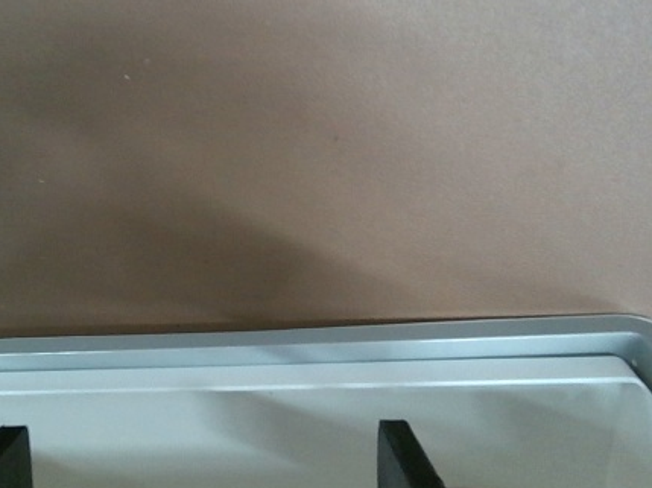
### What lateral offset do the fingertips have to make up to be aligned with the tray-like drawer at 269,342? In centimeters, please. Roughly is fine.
2 cm right.

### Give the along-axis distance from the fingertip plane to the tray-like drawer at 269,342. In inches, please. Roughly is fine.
2 in forward.

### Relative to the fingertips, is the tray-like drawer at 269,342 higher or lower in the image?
Higher.

